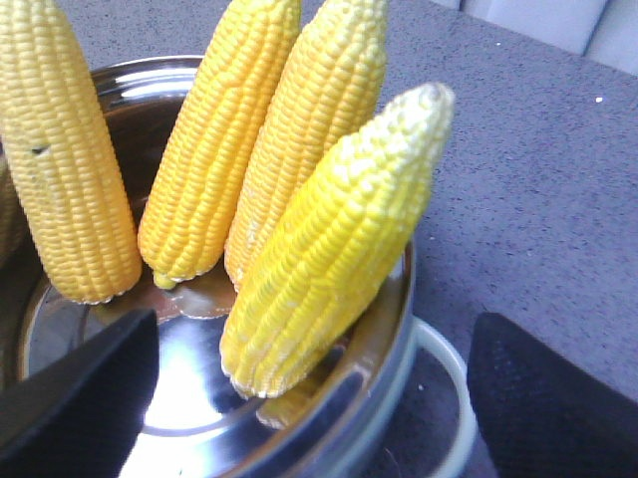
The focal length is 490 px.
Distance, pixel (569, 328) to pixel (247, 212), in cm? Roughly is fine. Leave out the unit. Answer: 23
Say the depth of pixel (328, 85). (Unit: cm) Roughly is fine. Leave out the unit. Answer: 19
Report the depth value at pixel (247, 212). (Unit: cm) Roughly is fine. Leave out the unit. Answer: 24
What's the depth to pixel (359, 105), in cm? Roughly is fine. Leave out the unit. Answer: 20
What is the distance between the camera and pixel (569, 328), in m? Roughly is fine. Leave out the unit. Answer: 0.33
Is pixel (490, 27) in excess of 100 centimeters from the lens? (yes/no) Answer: No
